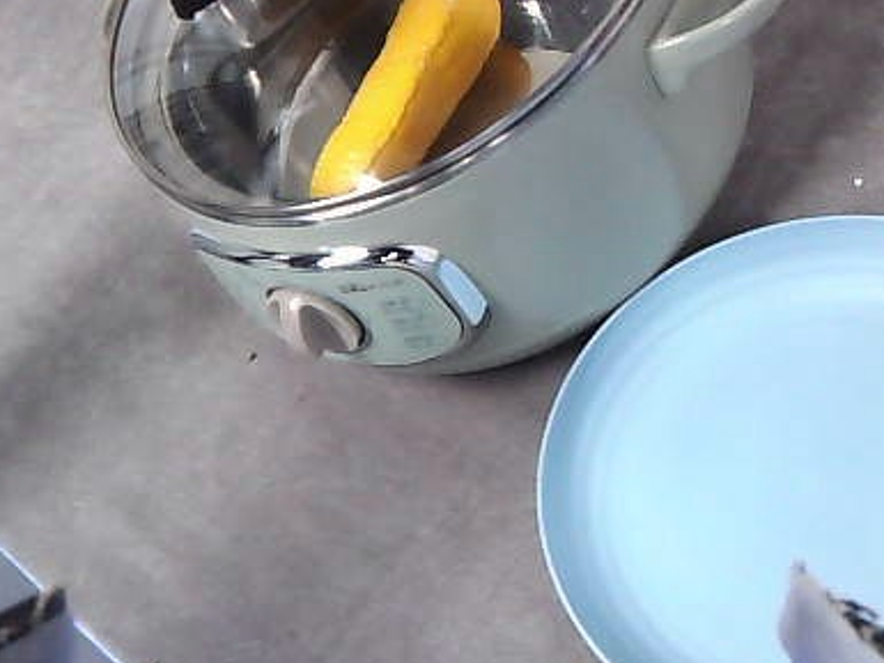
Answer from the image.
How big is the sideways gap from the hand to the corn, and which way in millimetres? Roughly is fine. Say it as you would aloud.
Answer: eleven millimetres left
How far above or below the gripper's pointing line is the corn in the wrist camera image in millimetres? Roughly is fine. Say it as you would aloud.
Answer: fifty-three millimetres up
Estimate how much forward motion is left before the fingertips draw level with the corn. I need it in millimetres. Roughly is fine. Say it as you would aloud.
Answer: three hundred forty-three millimetres
